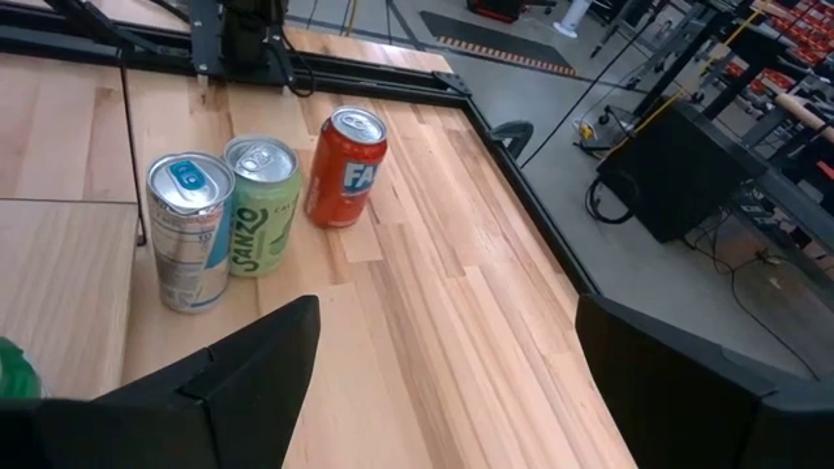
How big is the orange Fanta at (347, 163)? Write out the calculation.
Actual size: about 12.9 cm
Edges: (332, 227), (361, 108)
Apparent size = sqrt((361 - 332)^2 + (227 - 108)^2) = 122 px
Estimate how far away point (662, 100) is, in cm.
299.8
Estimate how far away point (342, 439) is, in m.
0.33
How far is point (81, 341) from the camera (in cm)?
27.0
